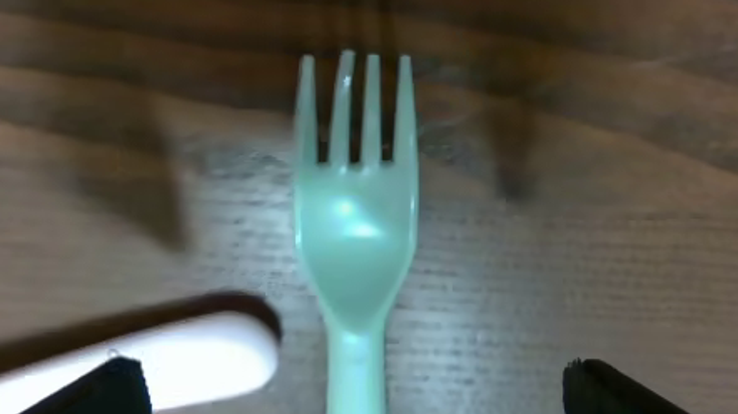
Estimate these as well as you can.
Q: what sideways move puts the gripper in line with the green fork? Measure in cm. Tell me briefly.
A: Looks like 0.2 centimetres to the right.
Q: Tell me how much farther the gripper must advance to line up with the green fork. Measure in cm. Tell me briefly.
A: About 2.6 centimetres.
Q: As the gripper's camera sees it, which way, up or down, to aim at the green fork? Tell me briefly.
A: Direction: up.
